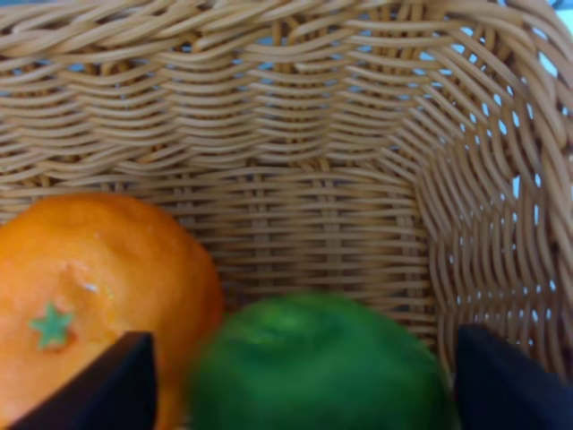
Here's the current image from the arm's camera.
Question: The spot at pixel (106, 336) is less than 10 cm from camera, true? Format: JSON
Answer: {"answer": false}

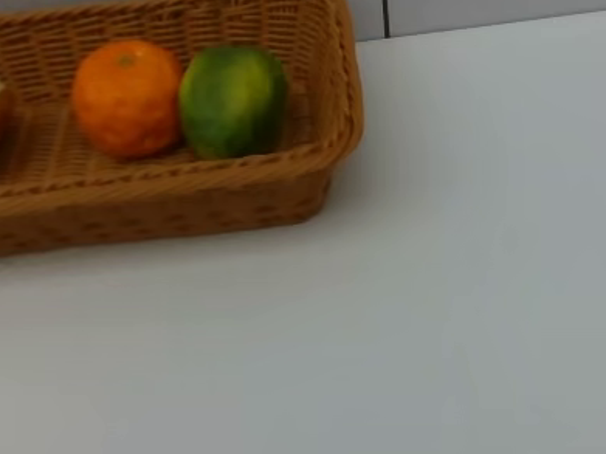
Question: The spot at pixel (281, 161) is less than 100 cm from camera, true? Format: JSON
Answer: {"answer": true}

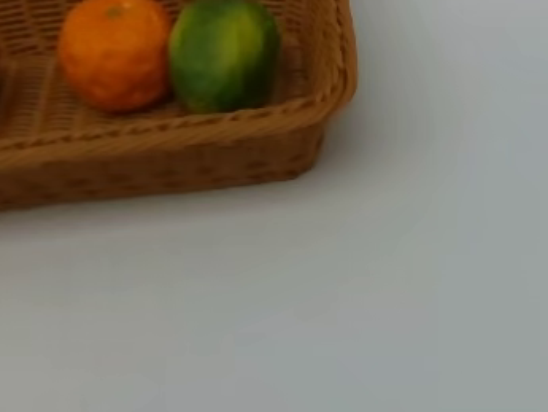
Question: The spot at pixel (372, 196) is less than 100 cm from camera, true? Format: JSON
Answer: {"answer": true}

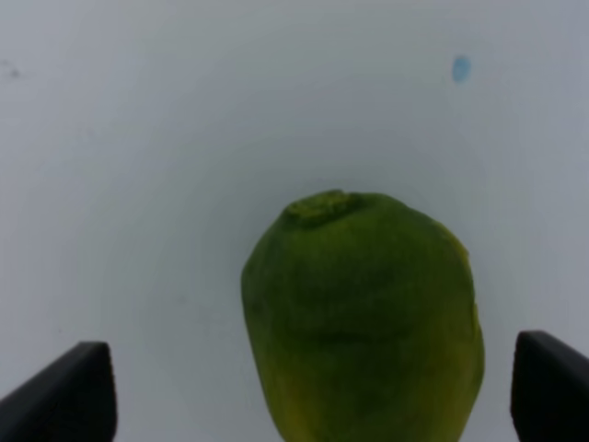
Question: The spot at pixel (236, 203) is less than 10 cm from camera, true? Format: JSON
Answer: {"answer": false}

